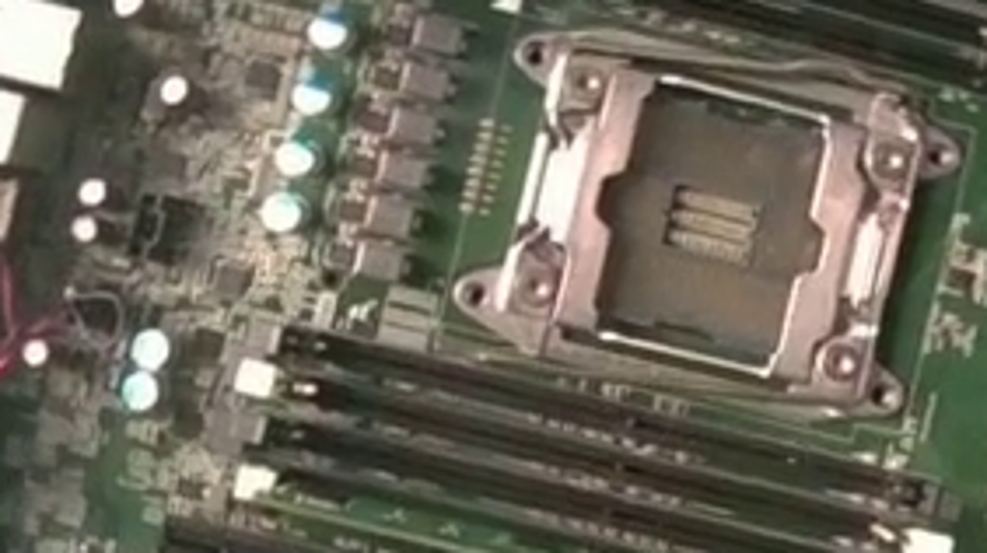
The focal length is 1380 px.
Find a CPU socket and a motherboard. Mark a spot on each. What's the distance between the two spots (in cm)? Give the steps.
CPU socket: at (715, 215), depth ≈ 31.2 cm
Motherboard: at (621, 239), depth ≈ 31.1 cm
Offset in the image plane ≈ 2.2 cm
Depth offset = 31.2 - 31.1 = 0.1 cm
Distance = √(offset in the image plane² + depth offset²) = √(2.2² + 0.1²) = 2.2 cm
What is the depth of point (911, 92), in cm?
31.2
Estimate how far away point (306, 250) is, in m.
0.311
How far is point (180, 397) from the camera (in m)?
0.310
